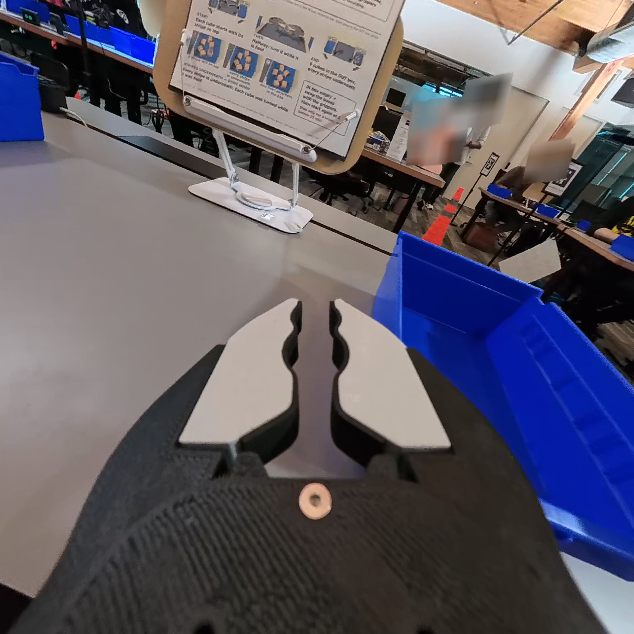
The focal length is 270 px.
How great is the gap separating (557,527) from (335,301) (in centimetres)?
18.6

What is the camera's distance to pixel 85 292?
0.251 m

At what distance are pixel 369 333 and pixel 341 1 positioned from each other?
0.521 metres

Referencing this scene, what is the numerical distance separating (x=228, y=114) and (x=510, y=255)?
4.955 meters

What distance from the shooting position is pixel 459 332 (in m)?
0.414

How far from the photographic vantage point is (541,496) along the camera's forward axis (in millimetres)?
241

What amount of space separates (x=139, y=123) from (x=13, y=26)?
0.740 meters

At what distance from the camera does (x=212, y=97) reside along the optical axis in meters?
0.398

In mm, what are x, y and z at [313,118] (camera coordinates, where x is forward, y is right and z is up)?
(397, -5, 297)

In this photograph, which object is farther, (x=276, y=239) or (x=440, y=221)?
(x=440, y=221)

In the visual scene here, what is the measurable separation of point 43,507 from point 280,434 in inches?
6.43

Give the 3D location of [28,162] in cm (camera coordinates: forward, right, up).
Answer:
(39.5, -42.9, 23.0)

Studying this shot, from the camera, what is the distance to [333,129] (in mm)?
395

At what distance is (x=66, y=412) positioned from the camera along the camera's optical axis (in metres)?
0.173

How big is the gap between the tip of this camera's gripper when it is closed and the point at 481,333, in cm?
37.0

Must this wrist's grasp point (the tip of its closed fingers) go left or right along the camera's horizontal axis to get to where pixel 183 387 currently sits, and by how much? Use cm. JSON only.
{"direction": "left", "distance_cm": 3.9}

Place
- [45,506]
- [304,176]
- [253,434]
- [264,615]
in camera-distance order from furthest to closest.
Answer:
[304,176]
[45,506]
[253,434]
[264,615]

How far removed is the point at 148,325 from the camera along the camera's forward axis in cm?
24.5

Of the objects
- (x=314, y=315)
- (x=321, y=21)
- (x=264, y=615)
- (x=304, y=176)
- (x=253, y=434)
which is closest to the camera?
(x=264, y=615)

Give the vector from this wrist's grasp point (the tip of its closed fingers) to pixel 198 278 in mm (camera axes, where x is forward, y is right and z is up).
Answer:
(172, -141, 39)

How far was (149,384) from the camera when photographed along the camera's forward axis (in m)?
0.205

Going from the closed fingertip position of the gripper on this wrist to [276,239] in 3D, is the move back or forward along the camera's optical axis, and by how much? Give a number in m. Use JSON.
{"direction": "forward", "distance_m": 0.319}

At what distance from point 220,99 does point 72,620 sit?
52.6 centimetres

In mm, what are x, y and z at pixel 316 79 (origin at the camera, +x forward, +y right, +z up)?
(387, 0, 345)

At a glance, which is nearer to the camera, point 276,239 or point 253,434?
point 253,434

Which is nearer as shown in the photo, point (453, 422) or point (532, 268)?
point (453, 422)

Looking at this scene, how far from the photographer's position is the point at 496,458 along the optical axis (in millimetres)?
62
